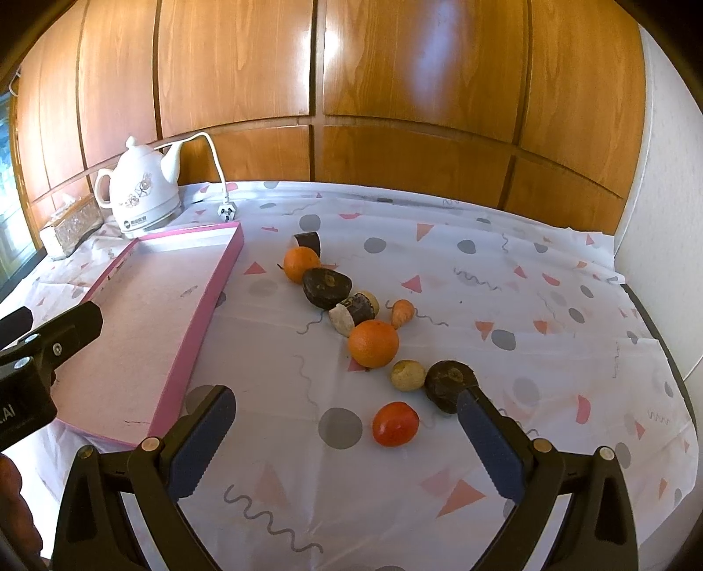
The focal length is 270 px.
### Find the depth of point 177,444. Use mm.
61 millimeters or so.

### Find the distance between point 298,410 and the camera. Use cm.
Looks like 17.9 centimeters.

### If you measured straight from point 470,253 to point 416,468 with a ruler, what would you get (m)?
About 0.308 meters, straight-line.

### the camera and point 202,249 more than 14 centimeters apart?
yes

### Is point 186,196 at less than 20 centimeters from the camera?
no

